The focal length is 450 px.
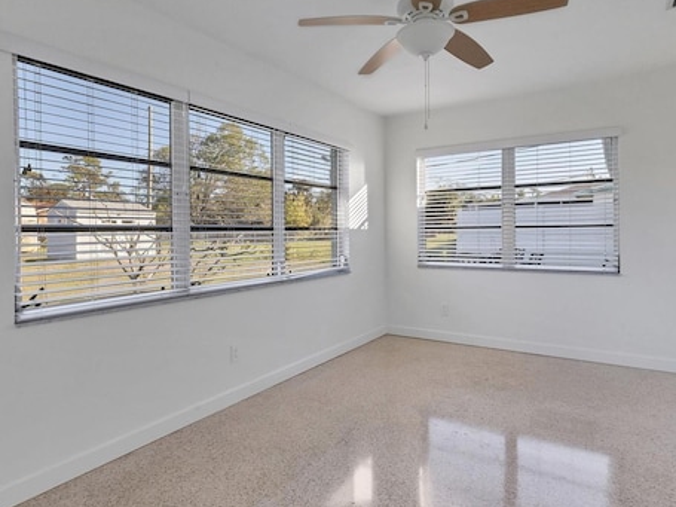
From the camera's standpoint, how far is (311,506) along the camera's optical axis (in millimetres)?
2067

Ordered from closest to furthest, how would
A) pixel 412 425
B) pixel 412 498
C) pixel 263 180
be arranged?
pixel 412 498 → pixel 412 425 → pixel 263 180

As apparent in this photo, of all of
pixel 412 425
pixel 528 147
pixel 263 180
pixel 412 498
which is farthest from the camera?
pixel 528 147

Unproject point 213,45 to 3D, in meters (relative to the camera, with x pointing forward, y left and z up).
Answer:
(3.10, 0.86, 1.44)

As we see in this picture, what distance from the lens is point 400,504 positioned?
207cm

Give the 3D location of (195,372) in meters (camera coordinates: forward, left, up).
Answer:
(3.02, 0.95, -0.79)

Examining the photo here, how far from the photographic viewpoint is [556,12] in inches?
107

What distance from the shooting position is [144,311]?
2707mm

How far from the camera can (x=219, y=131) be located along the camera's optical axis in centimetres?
323

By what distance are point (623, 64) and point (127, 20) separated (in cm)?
372

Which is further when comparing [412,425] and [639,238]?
[639,238]

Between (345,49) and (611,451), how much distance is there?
10.1 feet

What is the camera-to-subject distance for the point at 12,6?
6.95 feet

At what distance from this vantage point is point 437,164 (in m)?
5.01

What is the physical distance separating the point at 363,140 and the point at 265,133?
5.04ft

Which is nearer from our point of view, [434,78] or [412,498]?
[412,498]

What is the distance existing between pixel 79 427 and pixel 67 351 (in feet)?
1.35

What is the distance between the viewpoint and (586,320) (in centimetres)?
420

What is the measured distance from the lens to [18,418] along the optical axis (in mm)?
2153

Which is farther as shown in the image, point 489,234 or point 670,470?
point 489,234

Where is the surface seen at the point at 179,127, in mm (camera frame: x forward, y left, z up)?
(2918, 1030, 821)

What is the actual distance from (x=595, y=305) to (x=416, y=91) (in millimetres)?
2612

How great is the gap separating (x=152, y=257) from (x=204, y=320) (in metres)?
0.56
